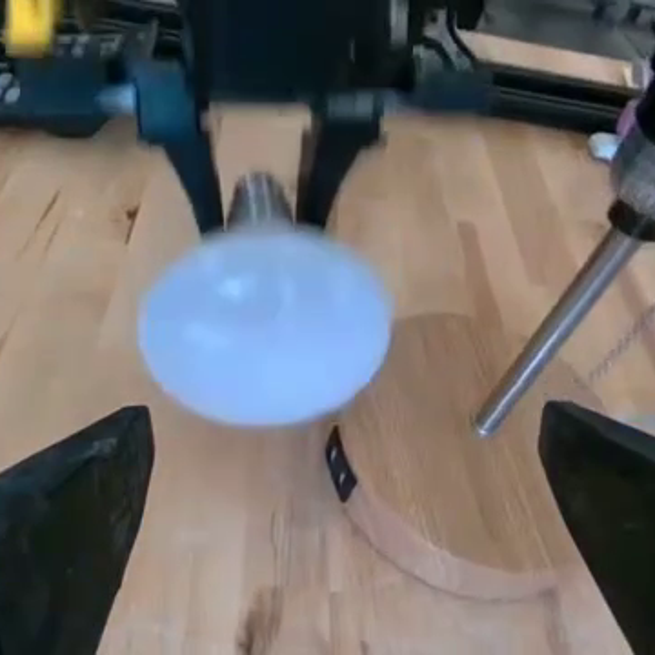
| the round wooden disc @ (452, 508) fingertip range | 0.147 m |
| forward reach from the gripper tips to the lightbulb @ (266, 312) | 0.079 m |
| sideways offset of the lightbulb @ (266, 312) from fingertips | 0.019 m left |
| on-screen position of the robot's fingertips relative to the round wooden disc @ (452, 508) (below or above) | above |
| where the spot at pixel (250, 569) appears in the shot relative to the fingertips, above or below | below |
